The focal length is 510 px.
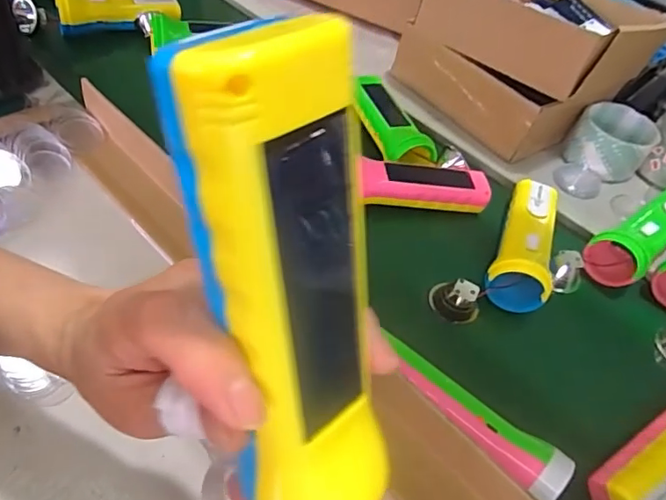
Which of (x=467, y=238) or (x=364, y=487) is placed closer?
(x=364, y=487)

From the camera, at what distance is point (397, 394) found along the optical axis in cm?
36.5

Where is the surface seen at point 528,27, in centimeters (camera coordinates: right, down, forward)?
(18.5, -21.5, 54.3)

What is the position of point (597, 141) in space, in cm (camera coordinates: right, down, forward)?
(28.2, -11.6, 61.4)

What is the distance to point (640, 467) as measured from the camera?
1.233 ft

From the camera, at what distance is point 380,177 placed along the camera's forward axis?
0.521 metres

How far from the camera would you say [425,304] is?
0.479m

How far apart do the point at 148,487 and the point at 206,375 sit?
0.255 meters

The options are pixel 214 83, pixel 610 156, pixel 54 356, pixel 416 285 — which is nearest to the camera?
pixel 214 83

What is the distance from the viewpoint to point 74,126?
19.96 inches

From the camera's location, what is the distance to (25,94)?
1.796ft

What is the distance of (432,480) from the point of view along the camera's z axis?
0.356 metres

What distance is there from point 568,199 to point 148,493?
51.2cm

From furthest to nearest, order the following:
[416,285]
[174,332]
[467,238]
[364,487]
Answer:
[467,238] → [416,285] → [364,487] → [174,332]

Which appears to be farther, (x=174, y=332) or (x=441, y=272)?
(x=441, y=272)

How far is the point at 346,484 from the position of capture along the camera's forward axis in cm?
16.2

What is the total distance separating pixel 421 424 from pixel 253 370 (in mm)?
257

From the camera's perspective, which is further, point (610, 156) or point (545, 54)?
point (610, 156)

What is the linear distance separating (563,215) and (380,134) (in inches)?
8.20

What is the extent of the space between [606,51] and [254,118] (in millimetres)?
522

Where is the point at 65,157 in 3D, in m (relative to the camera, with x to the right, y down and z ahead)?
(-0.270, -0.093, 0.488)

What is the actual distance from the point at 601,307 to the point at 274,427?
46.1 centimetres

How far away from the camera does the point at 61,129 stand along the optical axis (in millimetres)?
503
